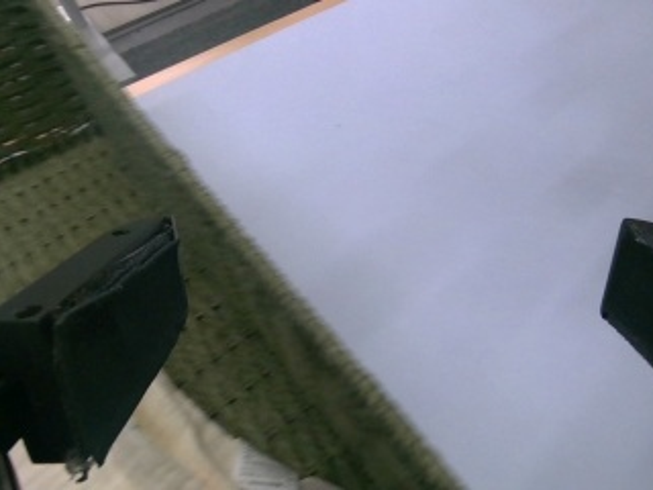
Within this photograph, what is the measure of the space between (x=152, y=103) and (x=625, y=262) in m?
0.359

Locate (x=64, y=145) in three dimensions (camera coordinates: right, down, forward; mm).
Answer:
(-186, -71, 333)

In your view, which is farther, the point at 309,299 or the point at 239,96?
the point at 239,96

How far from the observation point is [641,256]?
7.6 centimetres

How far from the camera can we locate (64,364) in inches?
2.48

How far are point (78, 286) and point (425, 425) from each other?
19.5cm

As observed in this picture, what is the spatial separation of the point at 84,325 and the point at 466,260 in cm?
23.7

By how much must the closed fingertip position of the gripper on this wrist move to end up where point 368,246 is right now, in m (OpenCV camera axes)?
(0.007, -0.001, 0.169)

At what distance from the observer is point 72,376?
0.064 m

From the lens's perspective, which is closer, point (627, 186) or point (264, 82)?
point (627, 186)

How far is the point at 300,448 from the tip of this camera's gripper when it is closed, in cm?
14.5

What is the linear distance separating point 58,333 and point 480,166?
0.967ft

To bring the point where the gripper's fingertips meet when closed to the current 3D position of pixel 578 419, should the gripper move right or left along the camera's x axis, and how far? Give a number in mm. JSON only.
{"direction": "right", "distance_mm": 111}

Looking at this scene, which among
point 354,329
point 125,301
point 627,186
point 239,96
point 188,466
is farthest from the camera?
point 239,96

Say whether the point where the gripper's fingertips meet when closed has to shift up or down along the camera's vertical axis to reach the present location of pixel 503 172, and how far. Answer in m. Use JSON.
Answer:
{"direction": "up", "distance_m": 0.054}

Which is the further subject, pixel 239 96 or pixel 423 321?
pixel 239 96

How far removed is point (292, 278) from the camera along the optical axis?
10.61 inches

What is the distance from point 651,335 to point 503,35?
0.386 meters

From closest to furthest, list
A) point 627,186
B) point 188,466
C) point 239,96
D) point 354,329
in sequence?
point 188,466 → point 354,329 → point 627,186 → point 239,96

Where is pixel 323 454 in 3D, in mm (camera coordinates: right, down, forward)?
(-1, 100, 212)

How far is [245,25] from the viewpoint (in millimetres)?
1579

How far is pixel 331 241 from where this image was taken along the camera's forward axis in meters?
0.282

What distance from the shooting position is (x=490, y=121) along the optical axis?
331 mm

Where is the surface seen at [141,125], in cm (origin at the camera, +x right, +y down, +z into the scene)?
(-6.9, -4.5, 17.3)

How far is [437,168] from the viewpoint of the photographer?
1.017 feet

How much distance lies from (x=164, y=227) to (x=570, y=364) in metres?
0.229

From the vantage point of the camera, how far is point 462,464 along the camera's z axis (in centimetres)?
21.0
